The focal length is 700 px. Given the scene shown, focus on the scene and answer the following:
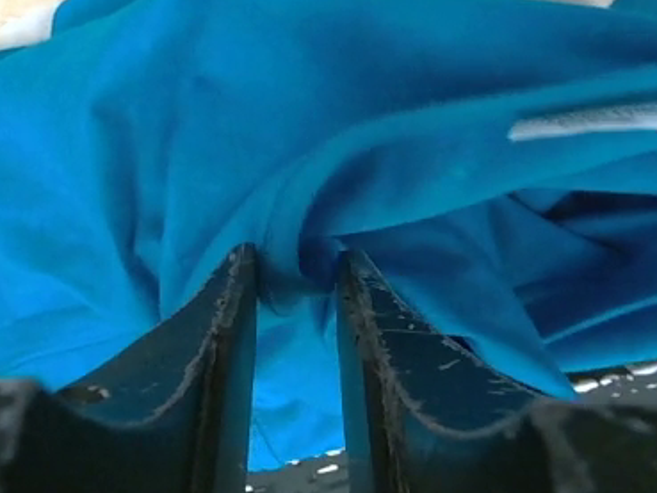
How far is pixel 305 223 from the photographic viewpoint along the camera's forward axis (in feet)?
0.49

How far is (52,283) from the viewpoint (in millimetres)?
216

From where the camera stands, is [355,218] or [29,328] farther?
[29,328]

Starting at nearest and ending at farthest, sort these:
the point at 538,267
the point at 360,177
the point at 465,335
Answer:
the point at 360,177
the point at 465,335
the point at 538,267

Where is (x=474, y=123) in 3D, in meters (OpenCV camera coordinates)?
(0.029, -0.025, 0.138)

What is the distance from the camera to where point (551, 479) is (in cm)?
3.3

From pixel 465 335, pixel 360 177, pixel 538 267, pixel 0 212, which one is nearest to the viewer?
pixel 360 177

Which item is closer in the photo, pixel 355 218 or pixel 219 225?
pixel 355 218

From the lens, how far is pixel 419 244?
0.18 meters

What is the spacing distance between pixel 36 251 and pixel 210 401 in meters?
0.15

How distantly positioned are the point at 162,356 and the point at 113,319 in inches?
5.32

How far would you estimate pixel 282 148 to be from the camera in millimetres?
172

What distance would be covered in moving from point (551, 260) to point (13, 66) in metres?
0.16

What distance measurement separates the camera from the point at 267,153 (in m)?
0.17

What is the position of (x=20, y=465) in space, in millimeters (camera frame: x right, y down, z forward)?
(-14, 10, 33)

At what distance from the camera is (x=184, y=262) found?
180 mm

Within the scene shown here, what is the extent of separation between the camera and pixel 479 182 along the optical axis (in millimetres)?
142

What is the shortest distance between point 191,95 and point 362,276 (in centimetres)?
8.0

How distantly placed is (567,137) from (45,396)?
0.12 metres

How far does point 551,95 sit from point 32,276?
0.16m

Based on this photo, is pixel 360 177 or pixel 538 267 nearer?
pixel 360 177

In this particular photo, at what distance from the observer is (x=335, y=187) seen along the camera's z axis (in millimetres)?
147

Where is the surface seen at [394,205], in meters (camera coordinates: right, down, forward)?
(0.014, -0.009, 0.146)
